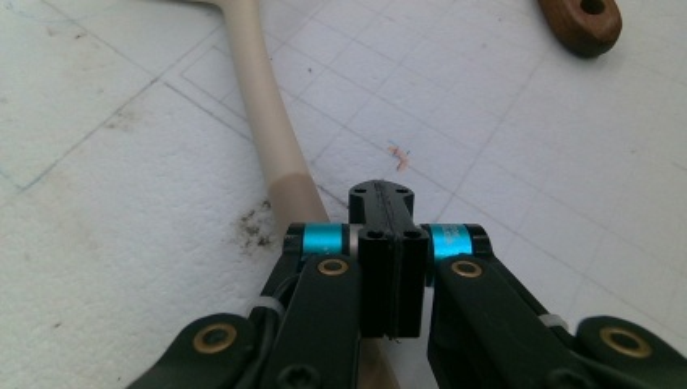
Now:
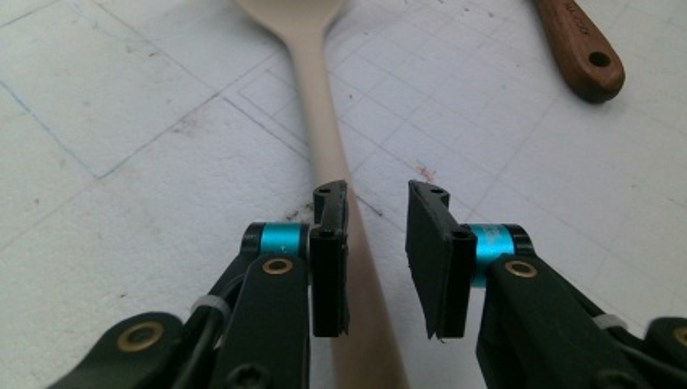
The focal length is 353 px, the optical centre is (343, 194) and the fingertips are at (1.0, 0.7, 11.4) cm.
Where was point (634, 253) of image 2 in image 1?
[634, 230]
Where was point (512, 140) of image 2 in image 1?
[496, 108]
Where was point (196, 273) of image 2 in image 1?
[141, 291]
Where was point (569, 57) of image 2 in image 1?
[558, 5]
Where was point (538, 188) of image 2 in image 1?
[526, 162]
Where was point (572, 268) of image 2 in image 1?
[566, 251]
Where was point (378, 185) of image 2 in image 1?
[344, 172]
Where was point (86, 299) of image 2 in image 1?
[15, 332]
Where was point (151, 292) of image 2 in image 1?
[90, 318]
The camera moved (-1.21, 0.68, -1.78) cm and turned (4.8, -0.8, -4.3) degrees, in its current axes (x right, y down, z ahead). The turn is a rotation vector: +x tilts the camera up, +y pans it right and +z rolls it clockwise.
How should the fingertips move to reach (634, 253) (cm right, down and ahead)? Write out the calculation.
In image 1: (634, 230)
Lens distortion: small
With the camera's turn undone = (634, 230) rotated by (-4.8, 0.8, 4.3) degrees = (642, 283)
Disparity in y = 283 - 253 = 30 px
Pixels from centre = 283 - 194 = 89 px
Depth = (focal length × move down - pixels from centre × move ahead) / disparity = (353 × 0.68 - 89 × (-1.78)) / 30 = (240.04 - (-158.42)) / 30 = 398.46 / 30 = 13.3 cm
Right of the camera ≈ 11.1 cm
Down from the camera ≈ 2.3 cm
Offset = (right, down, depth) - fingertips = (11.1, 2.3, 13.3) - (1.0, 0.7, 11.4) = (10.1, 1.6, 1.9) cm
Is that point where the fingertips would close? no
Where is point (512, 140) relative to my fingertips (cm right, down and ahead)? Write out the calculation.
In image 1: (496, 108)
Lens distortion: small
With the camera's turn undone = (496, 108) rotated by (-4.8, 0.8, 4.3) degrees = (504, 150)
Disparity in y = 150 - 140 = 10 px
Pixels from centre = 150 - 194 = -44 px
Depth = (focal length × move down - pixels from centre × move ahead) / disparity = (353 × 0.68 - (-44) × (-1.78)) / 10 = (240.04 - 78.32) / 10 = 161.72 / 10 = 16.2 cm
Right of the camera = (x - centre x) × depth / focal length = (512 - 343) × 16.2 / 353 = 7.8 cm
Down from the camera = (y - centre y) × depth / focal length = (140 - 194) × 16.2 / 353 = -2.5 cm
Offset = (right, down, depth) - fingertips = (7.8, -2.5, 16.2) - (1.0, 0.7, 11.4) = (6.8, -3.2, 4.8) cm
Is that point where the fingertips would close? no
